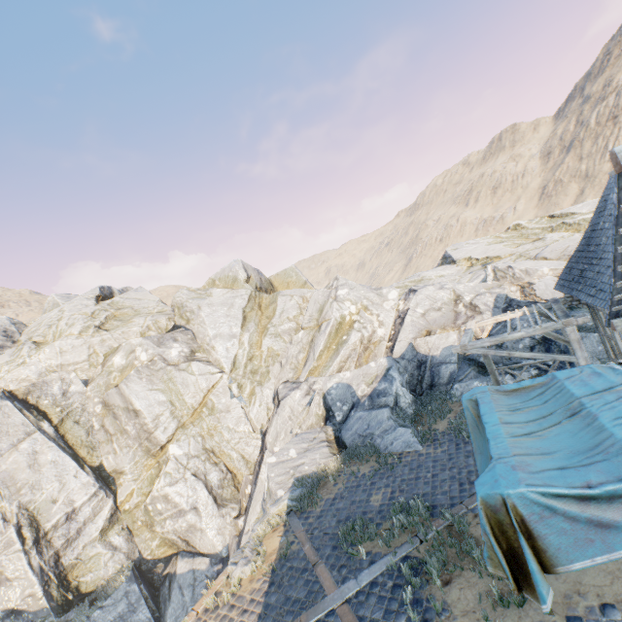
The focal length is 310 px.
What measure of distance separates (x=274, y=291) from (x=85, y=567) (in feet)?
73.9

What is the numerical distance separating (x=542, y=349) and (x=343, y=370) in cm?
942

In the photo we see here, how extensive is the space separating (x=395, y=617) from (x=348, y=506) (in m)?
3.65

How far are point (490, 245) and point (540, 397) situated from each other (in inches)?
941

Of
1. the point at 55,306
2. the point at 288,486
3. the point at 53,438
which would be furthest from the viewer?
the point at 55,306

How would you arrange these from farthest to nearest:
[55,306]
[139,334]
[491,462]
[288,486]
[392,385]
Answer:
[55,306] > [139,334] > [392,385] > [288,486] > [491,462]

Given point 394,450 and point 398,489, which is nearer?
point 398,489

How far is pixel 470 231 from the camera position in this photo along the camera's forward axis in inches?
3056

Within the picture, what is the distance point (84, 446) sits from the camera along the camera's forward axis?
66.3ft

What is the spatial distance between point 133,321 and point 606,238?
28136 mm

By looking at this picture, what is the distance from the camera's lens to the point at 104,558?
687 inches

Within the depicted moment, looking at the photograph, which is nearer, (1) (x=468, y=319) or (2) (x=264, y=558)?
(2) (x=264, y=558)

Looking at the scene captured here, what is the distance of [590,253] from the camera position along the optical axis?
30.7 feet

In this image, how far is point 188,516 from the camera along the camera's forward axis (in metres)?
17.7

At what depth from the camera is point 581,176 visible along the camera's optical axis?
55938 millimetres

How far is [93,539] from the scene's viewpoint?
17.6m

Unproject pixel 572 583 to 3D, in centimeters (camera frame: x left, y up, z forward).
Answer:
(-448, -466, 532)

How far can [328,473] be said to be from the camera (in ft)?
38.6

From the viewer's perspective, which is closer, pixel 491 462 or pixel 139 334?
pixel 491 462

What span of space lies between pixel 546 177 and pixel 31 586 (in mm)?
93786

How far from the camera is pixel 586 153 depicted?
57969mm

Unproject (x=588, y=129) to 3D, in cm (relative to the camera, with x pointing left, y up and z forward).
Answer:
(-5401, 3528, 6053)

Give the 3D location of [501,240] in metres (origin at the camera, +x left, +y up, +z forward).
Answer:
(-15.98, 5.93, 26.16)
